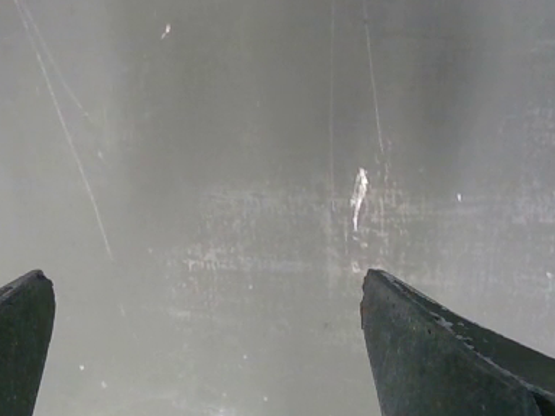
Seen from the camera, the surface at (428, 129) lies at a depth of 8.7 in.
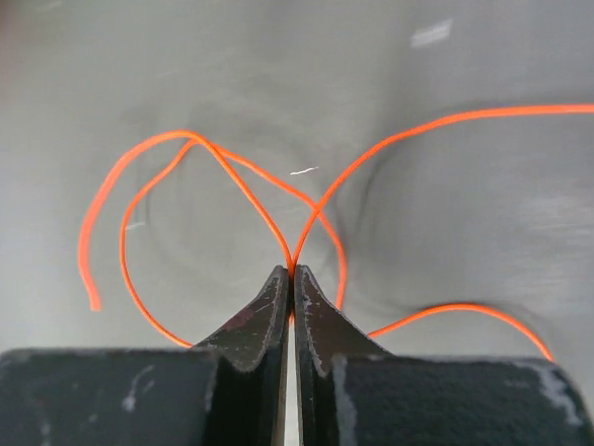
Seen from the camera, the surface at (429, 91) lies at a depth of 5.3 in.
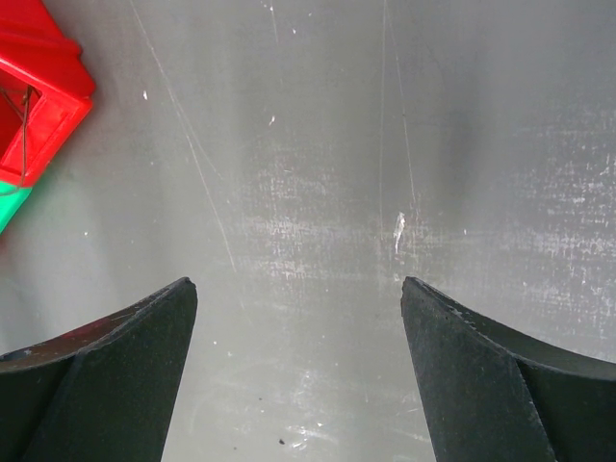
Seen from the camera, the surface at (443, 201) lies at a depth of 8.6 in.
